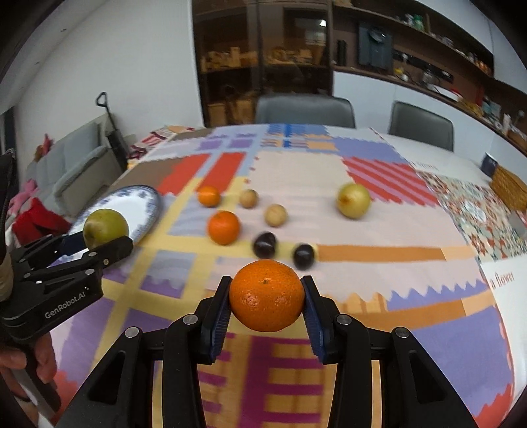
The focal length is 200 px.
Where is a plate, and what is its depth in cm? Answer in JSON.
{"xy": [138, 204], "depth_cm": 30.9}
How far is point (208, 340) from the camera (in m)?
0.06
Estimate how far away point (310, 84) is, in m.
1.07
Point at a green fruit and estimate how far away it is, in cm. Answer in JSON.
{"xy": [105, 225], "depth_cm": 13.4}
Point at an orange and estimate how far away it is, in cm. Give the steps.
Location: (266, 291)
Edges: (229, 295), (304, 295)
Size in the image = 304 - 229 = 75 px
True size ≈ 3.7 cm
Distance from the camera = focal length · true size / size in the image = 200 · 3.7 / 75 = 9.9 cm
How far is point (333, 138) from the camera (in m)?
0.52
